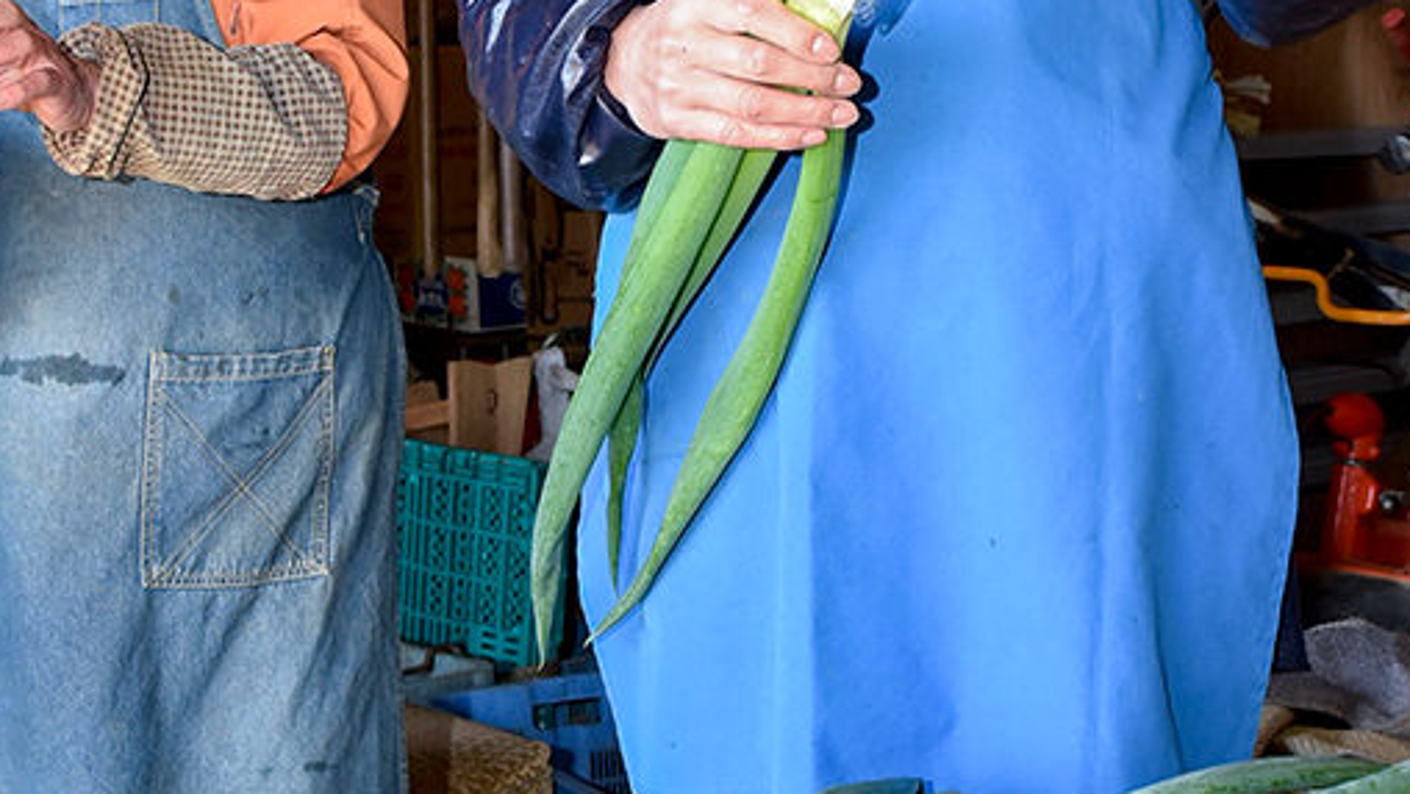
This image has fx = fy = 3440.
What's the z-distance of point x=931, y=403 from the camera? No need to be exact.
Answer: The depth of point x=931, y=403 is 2.1 metres.
For my depth test, please say which of point x=1228, y=401 and the plaid sleeve at x=206, y=112 is the farther object.
Answer: Of point x=1228, y=401 and the plaid sleeve at x=206, y=112, the more remote from the camera is the plaid sleeve at x=206, y=112.
Range to point x=528, y=87? No need to be exact.
Answer: The distance between the camera and point x=528, y=87 comes out to 2.1 metres.
